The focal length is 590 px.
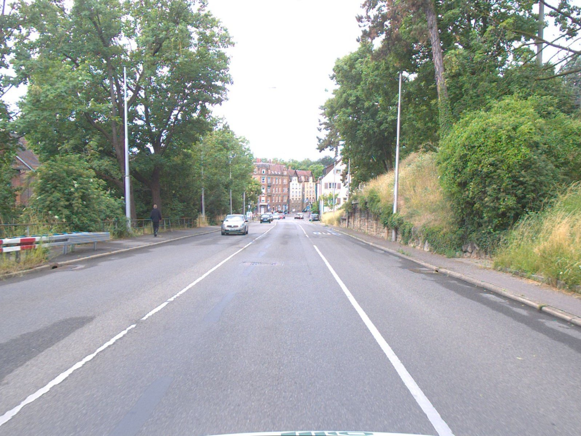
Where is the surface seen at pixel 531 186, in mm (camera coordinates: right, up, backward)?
(7496, 932, -18123)

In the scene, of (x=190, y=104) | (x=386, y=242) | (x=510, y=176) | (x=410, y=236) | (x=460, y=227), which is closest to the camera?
(x=510, y=176)

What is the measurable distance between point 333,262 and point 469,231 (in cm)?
548

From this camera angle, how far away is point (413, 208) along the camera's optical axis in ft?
96.9

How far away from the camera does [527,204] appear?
59.4ft

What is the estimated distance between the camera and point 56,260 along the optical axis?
17208mm

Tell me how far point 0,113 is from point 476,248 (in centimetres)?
1807

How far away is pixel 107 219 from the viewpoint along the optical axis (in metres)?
30.6

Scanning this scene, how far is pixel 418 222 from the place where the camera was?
27.3m

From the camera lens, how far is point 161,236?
113 ft

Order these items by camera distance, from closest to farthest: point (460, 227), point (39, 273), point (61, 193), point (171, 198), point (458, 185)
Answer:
point (39, 273), point (458, 185), point (460, 227), point (61, 193), point (171, 198)

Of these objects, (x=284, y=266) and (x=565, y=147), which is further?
(x=565, y=147)

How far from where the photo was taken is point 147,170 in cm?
4106

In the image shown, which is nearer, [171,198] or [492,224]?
[492,224]

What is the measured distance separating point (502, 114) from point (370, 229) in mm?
25595

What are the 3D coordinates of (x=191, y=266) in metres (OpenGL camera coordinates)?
(-2.82, -1.32, -16.73)

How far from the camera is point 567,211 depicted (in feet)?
54.8

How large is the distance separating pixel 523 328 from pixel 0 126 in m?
19.7

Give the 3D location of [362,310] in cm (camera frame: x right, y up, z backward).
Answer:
(116, -142, -938)

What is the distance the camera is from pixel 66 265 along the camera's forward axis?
17154 millimetres

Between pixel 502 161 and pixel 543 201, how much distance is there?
2170 millimetres

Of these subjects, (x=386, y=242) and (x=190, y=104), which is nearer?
(x=386, y=242)

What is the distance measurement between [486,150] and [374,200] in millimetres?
21383
